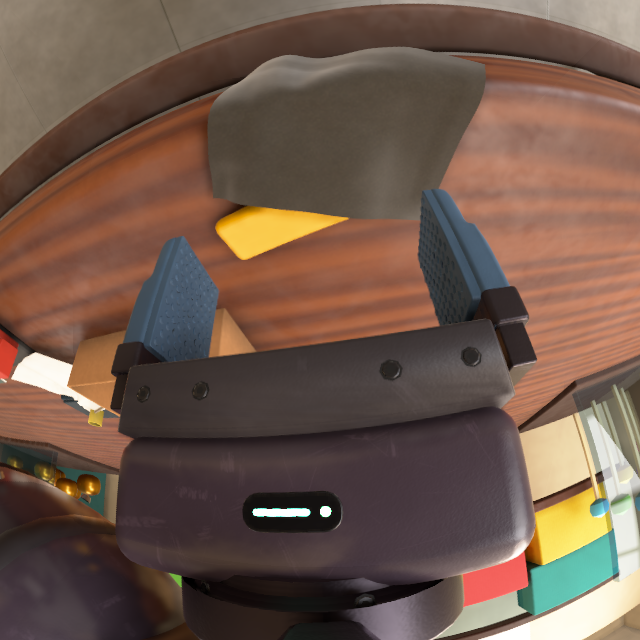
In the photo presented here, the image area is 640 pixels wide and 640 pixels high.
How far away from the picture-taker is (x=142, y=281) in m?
0.256

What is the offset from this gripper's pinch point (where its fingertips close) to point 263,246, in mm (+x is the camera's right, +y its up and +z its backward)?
(-36, 22, -97)

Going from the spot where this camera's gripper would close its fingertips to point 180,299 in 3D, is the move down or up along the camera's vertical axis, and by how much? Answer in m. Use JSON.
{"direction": "down", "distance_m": 0.024}

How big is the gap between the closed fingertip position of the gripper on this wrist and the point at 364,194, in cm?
8.7

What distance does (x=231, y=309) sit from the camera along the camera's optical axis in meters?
0.302

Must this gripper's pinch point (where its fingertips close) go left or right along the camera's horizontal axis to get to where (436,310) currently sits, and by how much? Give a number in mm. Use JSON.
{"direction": "right", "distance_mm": 51}

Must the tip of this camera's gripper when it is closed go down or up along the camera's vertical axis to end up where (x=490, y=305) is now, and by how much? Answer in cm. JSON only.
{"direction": "down", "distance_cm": 2.8}

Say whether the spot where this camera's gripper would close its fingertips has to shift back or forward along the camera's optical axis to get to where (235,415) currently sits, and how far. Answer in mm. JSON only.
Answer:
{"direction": "back", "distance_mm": 64}

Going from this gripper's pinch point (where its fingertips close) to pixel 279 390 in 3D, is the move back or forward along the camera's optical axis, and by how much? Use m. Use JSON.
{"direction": "back", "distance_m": 0.062}

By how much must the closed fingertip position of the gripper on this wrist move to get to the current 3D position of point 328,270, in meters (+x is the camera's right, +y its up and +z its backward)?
(0.013, 0.011, -0.142)

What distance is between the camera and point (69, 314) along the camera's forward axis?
279 millimetres

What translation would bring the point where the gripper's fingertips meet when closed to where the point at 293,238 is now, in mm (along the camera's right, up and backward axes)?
(-13, 27, -95)

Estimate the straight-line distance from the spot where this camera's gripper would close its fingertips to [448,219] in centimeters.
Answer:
5.8

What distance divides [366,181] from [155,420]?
0.176 metres

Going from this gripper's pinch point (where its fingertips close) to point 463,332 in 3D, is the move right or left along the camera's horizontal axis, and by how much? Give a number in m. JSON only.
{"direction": "right", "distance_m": 0.037}

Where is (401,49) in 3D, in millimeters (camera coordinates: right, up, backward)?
(50, 165, -138)

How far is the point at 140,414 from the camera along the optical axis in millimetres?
68

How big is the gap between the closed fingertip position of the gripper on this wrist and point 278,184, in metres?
0.078

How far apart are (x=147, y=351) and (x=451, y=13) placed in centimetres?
33.2

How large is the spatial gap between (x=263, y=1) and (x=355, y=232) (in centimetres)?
88.7
